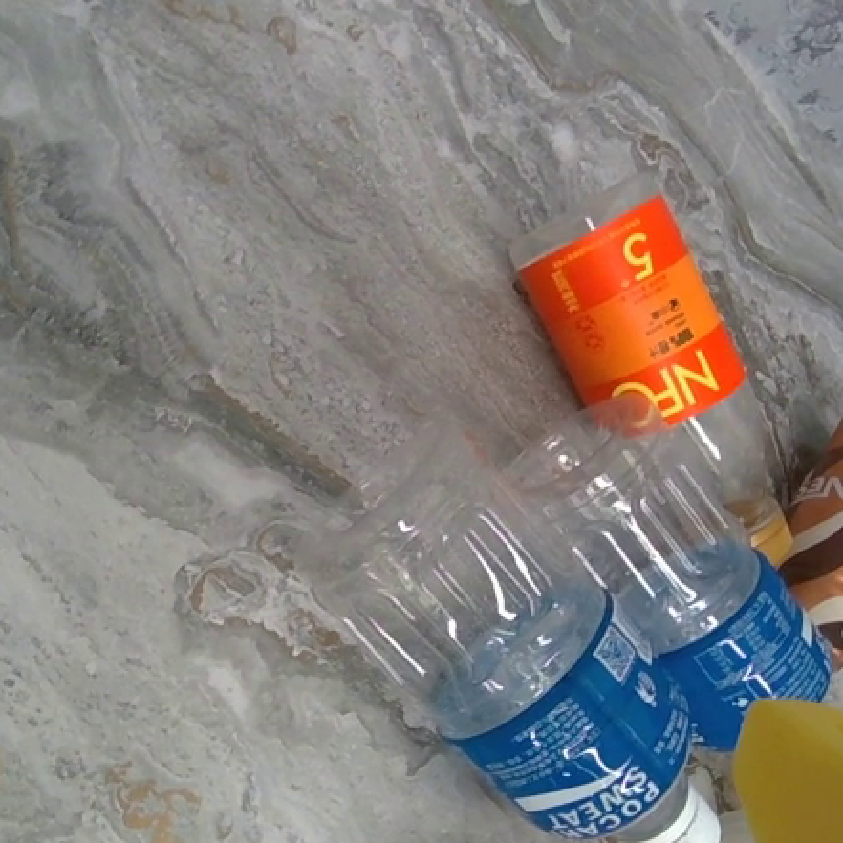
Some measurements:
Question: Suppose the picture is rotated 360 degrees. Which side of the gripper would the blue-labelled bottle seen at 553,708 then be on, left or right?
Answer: right

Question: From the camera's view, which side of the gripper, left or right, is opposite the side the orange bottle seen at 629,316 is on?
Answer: left

